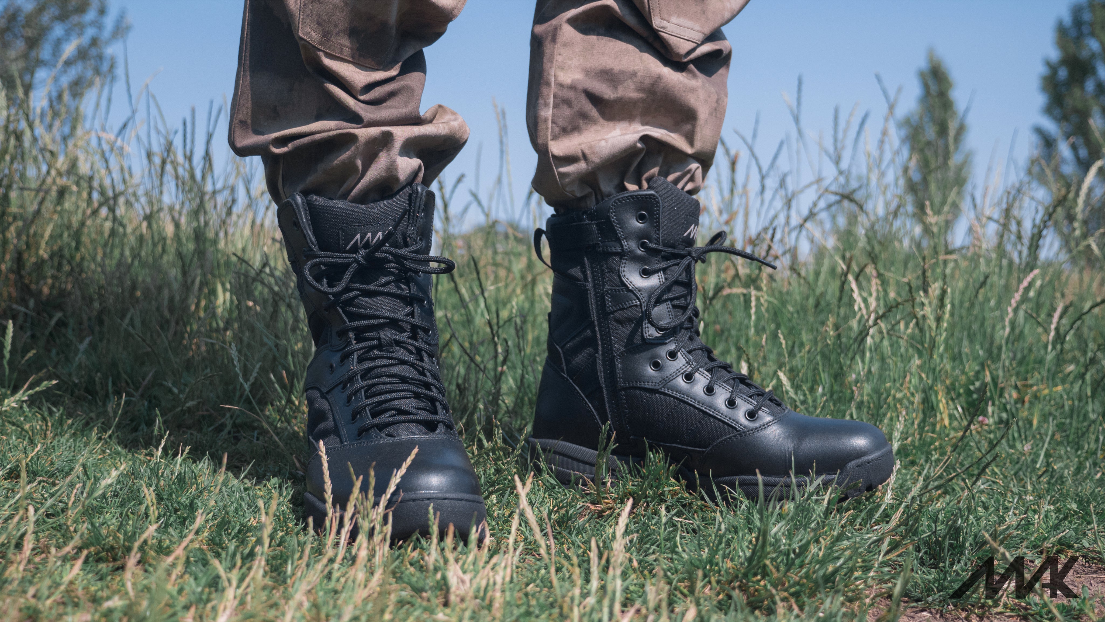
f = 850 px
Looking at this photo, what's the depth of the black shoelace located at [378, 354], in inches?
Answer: The depth is 25.8in.
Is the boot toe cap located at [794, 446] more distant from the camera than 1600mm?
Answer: No.
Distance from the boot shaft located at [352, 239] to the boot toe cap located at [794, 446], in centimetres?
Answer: roughly 37.5cm
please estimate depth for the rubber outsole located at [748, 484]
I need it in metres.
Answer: Maybe 0.661m.
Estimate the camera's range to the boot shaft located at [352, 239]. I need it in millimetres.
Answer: 656mm, roughly.
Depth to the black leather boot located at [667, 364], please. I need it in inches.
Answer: About 27.1in.
